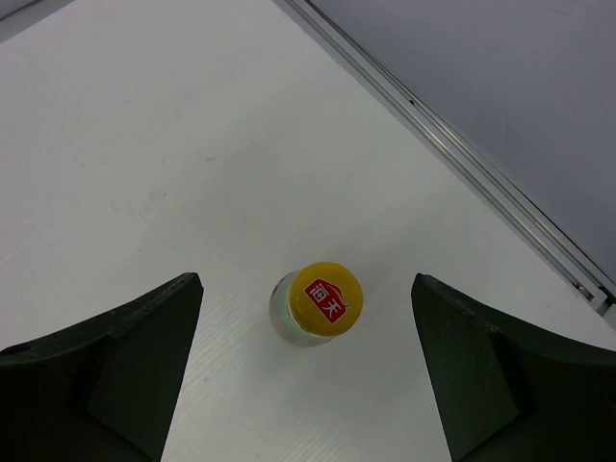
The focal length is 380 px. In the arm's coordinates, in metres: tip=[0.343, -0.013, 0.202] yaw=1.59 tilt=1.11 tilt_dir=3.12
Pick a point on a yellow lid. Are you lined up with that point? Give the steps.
Yellow lid: at (325, 297)
Where the gripper would land if lowered straight down: (302, 286)
Offset right in the picture ≈ 0.010 m
Offset up in the picture ≈ -0.005 m
Picture right, in the arm's axes = (cos(yaw), sin(yaw)) = (cos(1.59), sin(1.59)) = (-0.019, 1.000)
Picture up, in the arm's axes = (-sin(yaw), cos(yaw)) = (-1.000, -0.019)
Move = offset right × picture right + offset up × picture up = 0.010 × (-0.019, 1.000) + (-0.005) × (-1.000, -0.019) = (0.005, 0.010) m
Target = tip + move = (0.343, -0.013) + (0.005, 0.010) = (0.348, -0.003) m
Length of the move = √(0.005² + 0.010²) = 0.011 m
Lined up (within 0.02 m)? 0.011 < 0.02, so yes
